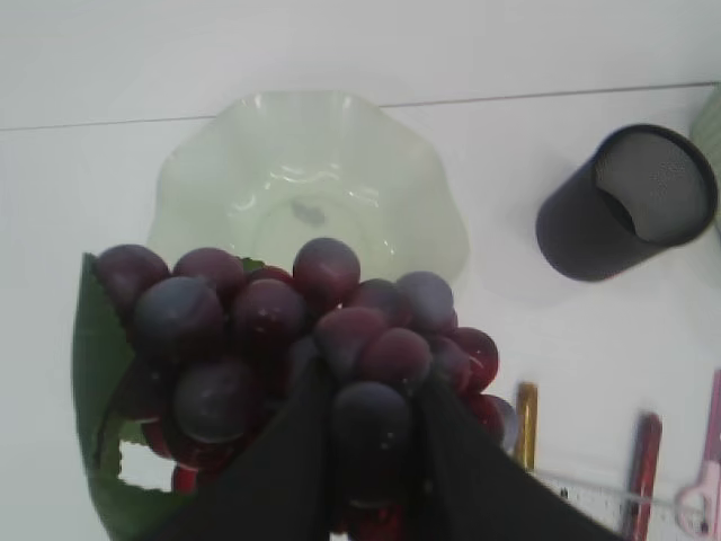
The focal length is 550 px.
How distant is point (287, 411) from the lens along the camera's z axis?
9.4cm

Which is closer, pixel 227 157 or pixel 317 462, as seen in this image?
pixel 317 462

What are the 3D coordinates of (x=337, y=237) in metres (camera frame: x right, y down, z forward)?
(-0.018, -0.012, 0.428)

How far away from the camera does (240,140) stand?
1.282 feet

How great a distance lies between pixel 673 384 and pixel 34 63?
56.6cm

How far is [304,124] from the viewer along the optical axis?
17.11 inches

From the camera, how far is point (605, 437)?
1.323ft

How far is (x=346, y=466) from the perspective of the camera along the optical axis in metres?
0.092

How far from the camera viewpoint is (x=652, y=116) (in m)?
0.480

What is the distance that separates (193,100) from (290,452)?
1.413ft

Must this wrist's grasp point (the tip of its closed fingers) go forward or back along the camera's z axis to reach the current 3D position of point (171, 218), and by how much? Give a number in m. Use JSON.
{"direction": "forward", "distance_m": 0.266}

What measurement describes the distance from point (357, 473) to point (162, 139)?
415mm

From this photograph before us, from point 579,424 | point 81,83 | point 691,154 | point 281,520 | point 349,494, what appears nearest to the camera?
point 281,520

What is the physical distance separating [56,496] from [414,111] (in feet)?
1.272

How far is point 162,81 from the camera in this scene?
0.465m

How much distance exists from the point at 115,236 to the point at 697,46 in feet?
1.721

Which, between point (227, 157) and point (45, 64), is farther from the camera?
point (45, 64)

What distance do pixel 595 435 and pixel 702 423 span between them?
82 millimetres

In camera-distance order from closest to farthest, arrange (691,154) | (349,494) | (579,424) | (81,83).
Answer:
(349,494)
(691,154)
(579,424)
(81,83)

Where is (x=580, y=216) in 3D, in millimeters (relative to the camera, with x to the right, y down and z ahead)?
(147, -24, 372)

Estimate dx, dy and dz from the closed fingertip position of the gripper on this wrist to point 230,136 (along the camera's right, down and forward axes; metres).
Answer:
(-0.093, -0.112, 0.268)

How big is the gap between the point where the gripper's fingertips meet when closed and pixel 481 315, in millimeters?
316

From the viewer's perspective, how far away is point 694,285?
441 mm

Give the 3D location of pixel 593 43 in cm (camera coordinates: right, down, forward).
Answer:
(20.7, -18.6, 49.7)

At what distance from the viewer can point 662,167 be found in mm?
386

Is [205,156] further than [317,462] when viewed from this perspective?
Yes

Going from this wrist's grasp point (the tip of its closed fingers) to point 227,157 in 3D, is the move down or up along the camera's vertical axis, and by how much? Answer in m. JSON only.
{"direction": "up", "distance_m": 0.099}
